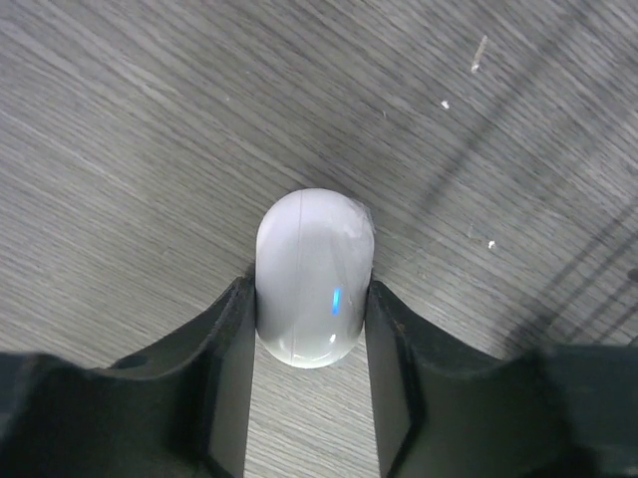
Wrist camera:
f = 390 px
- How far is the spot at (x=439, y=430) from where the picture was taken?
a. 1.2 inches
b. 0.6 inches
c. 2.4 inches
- c
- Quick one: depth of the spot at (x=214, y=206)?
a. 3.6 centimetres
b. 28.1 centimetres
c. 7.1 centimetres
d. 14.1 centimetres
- d
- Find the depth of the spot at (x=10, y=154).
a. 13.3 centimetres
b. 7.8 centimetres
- a
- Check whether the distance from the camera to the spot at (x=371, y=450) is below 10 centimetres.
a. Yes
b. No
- b
